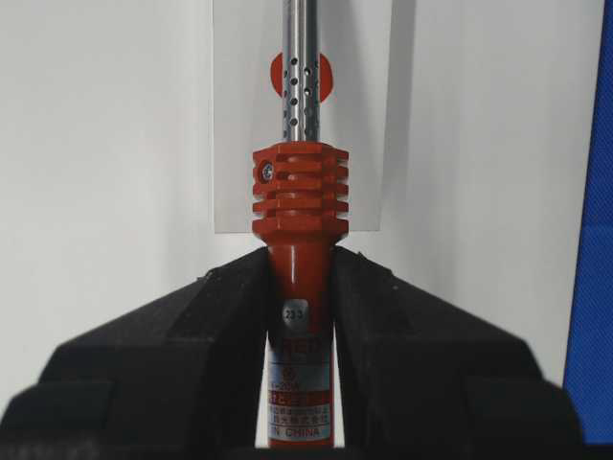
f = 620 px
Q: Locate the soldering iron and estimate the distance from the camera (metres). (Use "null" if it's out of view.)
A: (298, 205), 0.146 meters
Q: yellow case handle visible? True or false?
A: false
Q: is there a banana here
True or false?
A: false
